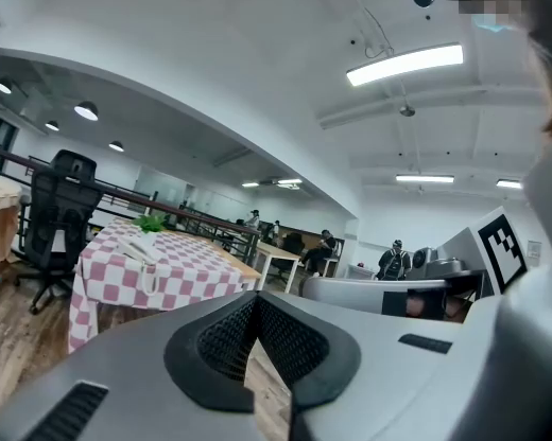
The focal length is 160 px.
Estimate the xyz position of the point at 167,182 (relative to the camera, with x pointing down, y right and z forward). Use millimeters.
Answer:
(-1355, -3926, 4936)

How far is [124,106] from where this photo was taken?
8.196 feet

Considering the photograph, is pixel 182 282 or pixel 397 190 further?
pixel 397 190

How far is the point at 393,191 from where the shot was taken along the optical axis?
13.712 feet

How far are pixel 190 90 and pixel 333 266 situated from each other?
5321mm

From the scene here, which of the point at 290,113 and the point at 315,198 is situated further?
the point at 315,198

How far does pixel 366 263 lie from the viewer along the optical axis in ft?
13.956

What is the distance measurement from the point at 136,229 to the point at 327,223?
5.037 m

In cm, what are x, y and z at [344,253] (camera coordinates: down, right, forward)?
(102.3, 209.1, 475.3)

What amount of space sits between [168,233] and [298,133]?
8.547ft

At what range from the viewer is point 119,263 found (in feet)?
1.559

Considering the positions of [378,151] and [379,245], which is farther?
[379,245]

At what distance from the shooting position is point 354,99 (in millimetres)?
2241

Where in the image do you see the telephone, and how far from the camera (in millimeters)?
(142, 247), 572 millimeters

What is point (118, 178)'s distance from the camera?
3866 millimetres

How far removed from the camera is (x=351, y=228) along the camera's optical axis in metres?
4.703

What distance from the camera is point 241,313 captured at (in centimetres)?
8.2

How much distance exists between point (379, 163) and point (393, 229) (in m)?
1.809
